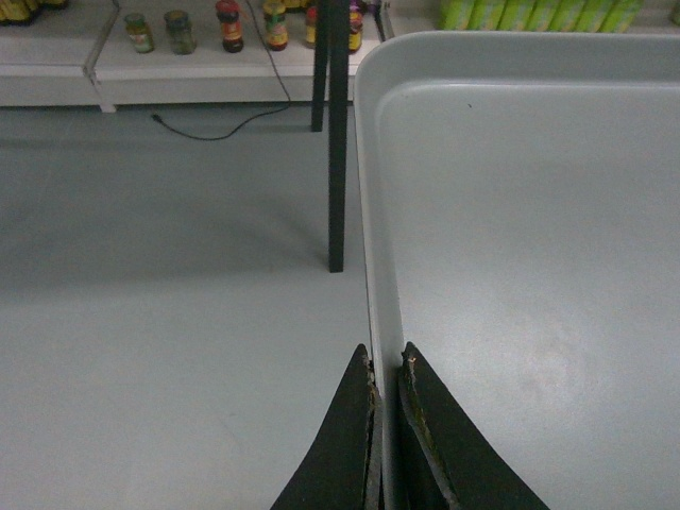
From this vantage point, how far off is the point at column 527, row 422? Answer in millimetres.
98
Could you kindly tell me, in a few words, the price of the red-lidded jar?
Sorry, the photo can't show that.
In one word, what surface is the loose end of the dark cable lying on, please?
Floor
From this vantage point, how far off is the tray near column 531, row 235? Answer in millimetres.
127
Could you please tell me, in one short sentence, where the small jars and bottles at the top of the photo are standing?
They are standing on a white shelf.
